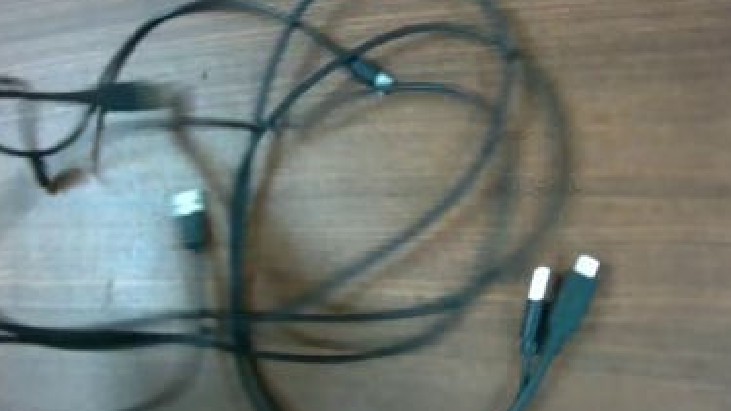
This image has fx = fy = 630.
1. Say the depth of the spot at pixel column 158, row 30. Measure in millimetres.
It's roughly 340 mm from the lens.
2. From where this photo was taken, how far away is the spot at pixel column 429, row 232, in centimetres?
It's roughly 27.8 cm from the lens.
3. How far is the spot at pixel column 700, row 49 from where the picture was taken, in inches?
It's roughly 10.2 in from the lens.
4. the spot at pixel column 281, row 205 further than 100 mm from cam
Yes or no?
yes
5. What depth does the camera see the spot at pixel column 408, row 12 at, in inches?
About 11.8 in.
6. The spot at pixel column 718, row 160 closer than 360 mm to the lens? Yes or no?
yes
